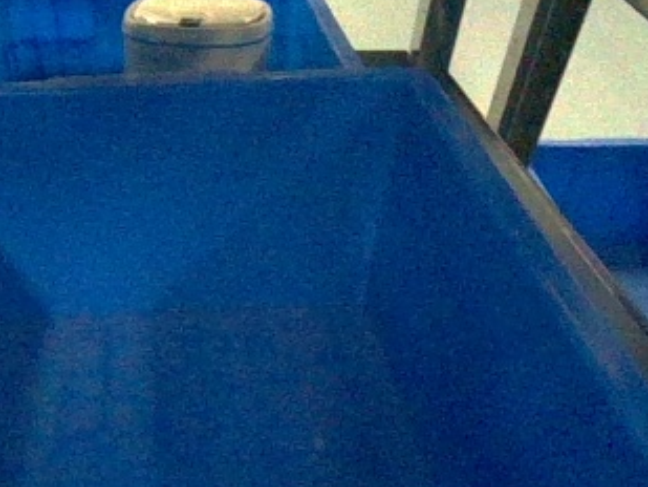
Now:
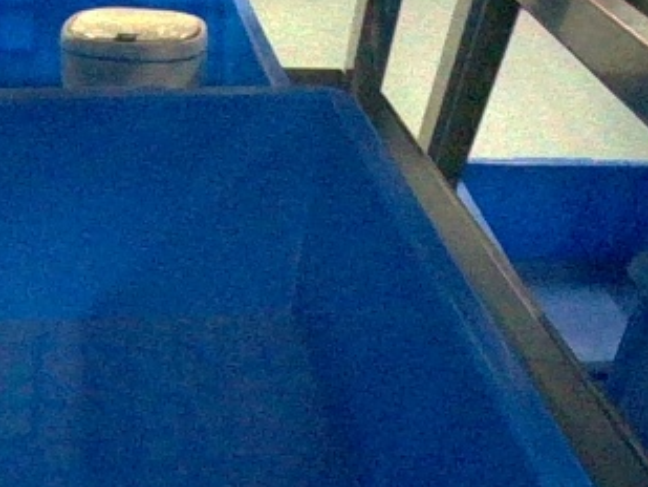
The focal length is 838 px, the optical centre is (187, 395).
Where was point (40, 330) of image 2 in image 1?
[108, 322]
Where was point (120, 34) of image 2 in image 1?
[183, 19]
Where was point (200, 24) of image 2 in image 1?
[264, 6]
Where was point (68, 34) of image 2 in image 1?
[130, 20]
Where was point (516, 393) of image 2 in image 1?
[629, 387]
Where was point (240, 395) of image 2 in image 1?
[313, 387]
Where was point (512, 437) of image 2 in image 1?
[627, 434]
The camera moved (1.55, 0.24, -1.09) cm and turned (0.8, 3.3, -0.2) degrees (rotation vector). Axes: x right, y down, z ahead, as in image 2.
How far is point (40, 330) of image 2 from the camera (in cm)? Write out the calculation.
In image 1: (108, 322)
Lens distortion: small
With the camera's turn undone = (108, 322) rotated by (-0.8, -3.3, 0.2) degrees = (59, 333)
Disparity in x = 59 − 40 = 19 px
Pixels from centre = 59 − 187 = -128 px
Depth = (focal length × move right − pixels from centre × move ahead) ÷ disparity = (838 × 1.55 − (-128) × (-1.09)) ÷ 19 = (1298.9 − 139.52) ÷ 19 = 1159.38 ÷ 19 = 61.0 cm
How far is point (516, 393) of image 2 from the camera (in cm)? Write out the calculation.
In image 1: (629, 387)
Lens distortion: small
With the camera's turn undone = (629, 387) rotated by (-0.8, -3.3, 0.2) degrees = (569, 400)
Disparity in x = 569 − 516 = 53 px
Pixels from centre = 569 − 187 = 382 px
Depth = (focal length × move right − pixels from centre × move ahead) ÷ disparity = (838 × 1.55 − 382 × (-1.09)) ÷ 53 = (1298.9 − (-416.38)) ÷ 53 = 1715.28 ÷ 53 = 32.4 cm
